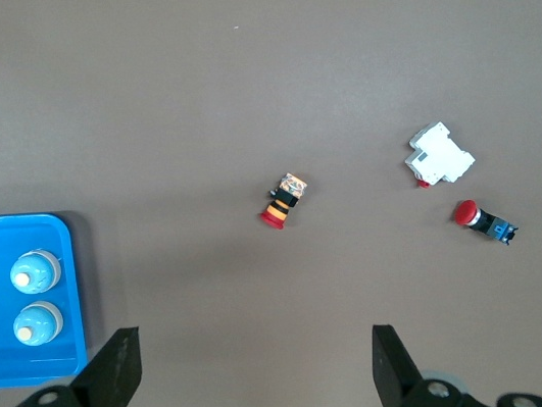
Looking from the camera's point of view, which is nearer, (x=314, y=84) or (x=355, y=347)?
(x=314, y=84)

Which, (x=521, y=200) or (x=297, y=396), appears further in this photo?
(x=297, y=396)

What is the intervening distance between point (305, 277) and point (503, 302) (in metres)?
0.303

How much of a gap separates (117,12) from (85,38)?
60 millimetres

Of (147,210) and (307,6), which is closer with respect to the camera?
(307,6)

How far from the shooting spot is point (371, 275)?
1.950 feet

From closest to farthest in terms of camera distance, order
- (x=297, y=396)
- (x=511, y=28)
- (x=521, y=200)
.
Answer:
(x=511, y=28), (x=521, y=200), (x=297, y=396)

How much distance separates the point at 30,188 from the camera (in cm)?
60.0

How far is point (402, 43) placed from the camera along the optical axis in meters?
0.538

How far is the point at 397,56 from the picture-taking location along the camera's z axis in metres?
0.541

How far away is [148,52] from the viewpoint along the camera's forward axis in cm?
55.8

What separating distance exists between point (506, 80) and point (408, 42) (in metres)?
0.149

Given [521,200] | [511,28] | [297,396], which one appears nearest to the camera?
[511,28]

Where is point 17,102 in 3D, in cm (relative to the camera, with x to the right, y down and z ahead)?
(-37.1, -14.8, 57.9)

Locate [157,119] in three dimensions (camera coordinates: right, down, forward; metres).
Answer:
(-0.164, -0.122, 0.572)

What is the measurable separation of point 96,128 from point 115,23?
0.494 ft

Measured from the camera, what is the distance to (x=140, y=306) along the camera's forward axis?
0.622 m

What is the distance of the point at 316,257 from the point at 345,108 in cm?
22.3

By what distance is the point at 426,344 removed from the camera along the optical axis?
0.607 meters

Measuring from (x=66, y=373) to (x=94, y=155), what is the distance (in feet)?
1.108

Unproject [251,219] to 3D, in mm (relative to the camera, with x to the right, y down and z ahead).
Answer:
(-29, 24, 589)

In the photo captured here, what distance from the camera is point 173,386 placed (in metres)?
0.641

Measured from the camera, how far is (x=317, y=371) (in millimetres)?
624
